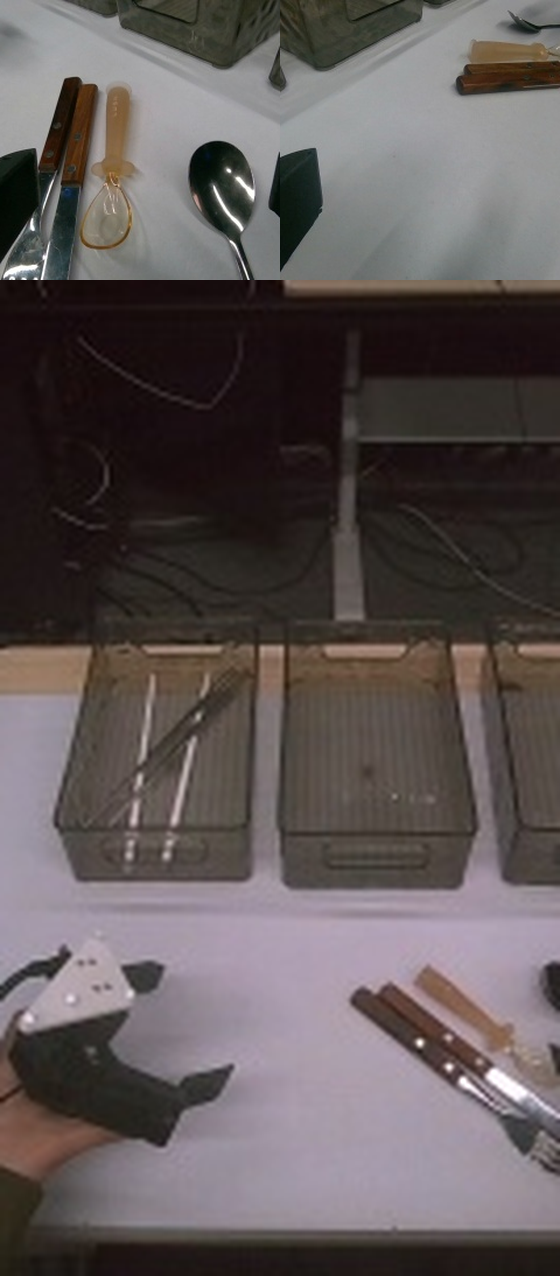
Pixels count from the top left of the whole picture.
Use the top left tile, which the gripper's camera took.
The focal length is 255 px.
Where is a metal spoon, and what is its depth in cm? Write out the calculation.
Location: (222, 186)
Edges: (200, 210), (252, 210)
Apparent size = 252 - 200 = 52 px
Real size ≈ 2.7 cm
Distance from the camera = focal length * real size / apparent size = 255 * 2.7 / 52 = 13.2 cm
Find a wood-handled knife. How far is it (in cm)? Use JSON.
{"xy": [71, 193], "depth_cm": 15.3}
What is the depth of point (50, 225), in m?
0.145
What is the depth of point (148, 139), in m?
0.179
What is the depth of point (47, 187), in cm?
15.9
